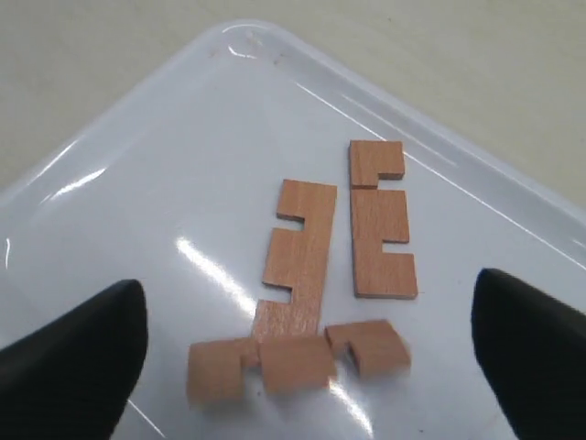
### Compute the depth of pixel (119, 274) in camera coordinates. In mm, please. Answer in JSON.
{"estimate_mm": 194}

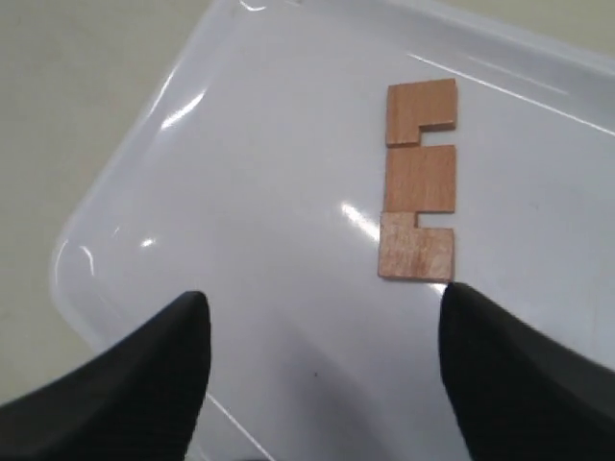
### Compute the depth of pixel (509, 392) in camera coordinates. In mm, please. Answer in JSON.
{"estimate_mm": 82}

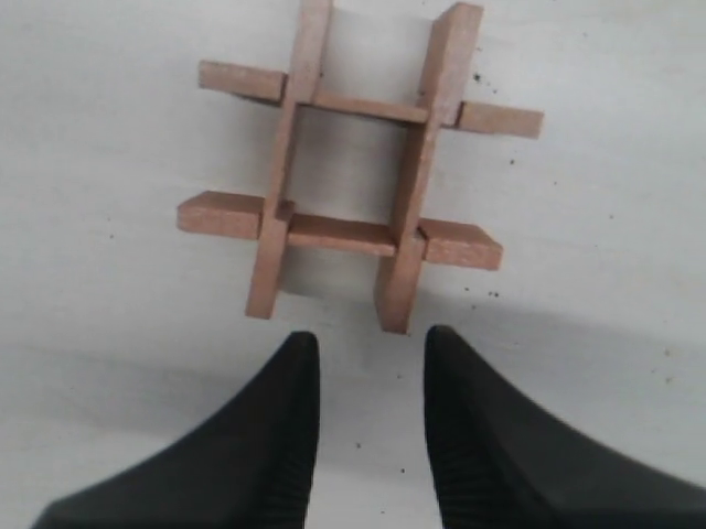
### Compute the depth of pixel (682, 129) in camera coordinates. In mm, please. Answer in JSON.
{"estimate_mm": 143}

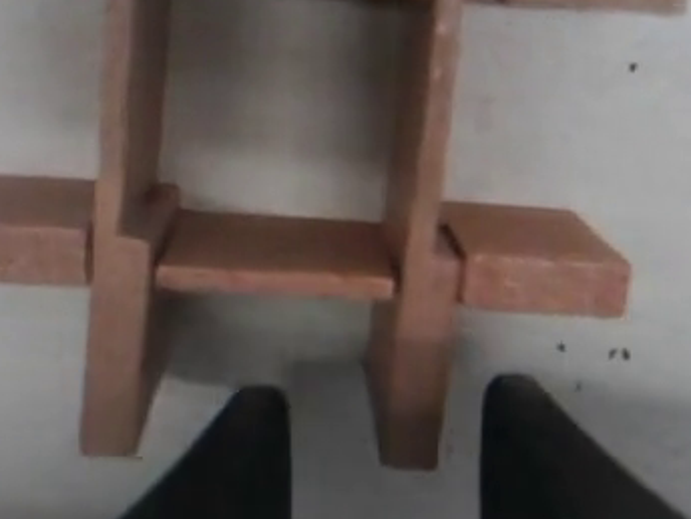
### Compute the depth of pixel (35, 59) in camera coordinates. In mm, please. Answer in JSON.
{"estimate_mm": 119}

